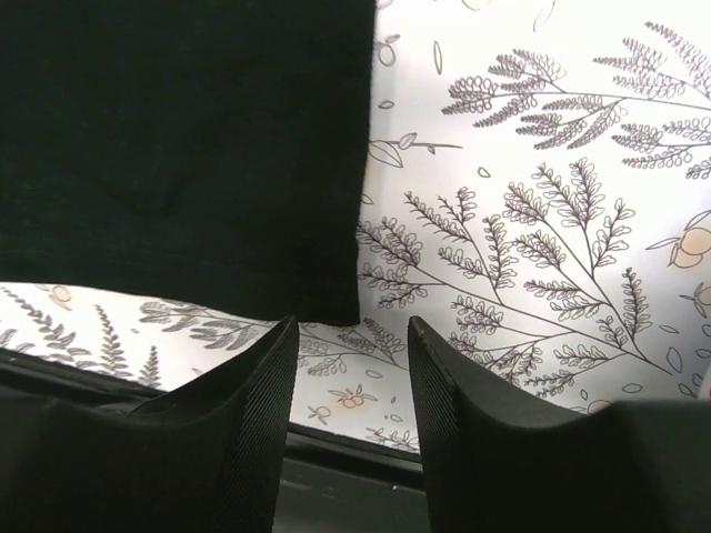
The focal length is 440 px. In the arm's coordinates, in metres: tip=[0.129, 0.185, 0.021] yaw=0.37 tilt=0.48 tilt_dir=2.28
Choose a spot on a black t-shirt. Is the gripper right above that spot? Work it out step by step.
Black t-shirt: pixel (183, 138)
Spot straight below the gripper: (357, 311)
Error right in the image: about -0.056 m
Error up in the image: about 0.060 m
Image right, in the arm's axes = (cos(yaw), sin(yaw)) = (cos(0.37), sin(0.37)) = (0.932, 0.362)
Image up, in the arm's axes = (-sin(yaw), cos(yaw)) = (-0.362, 0.932)
Move = error right * image right + error up * image up = -0.056 * (0.932, 0.362) + 0.060 * (-0.362, 0.932) = (-0.074, 0.036) m
Target = tip + move = (0.129, 0.185) + (-0.074, 0.036) = (0.055, 0.221) m
Length of the move = sqrt((-0.074)^2 + 0.036^2) = 0.082 m
Lined up (within 0.02 m)? 0.082 >= 0.02, so no
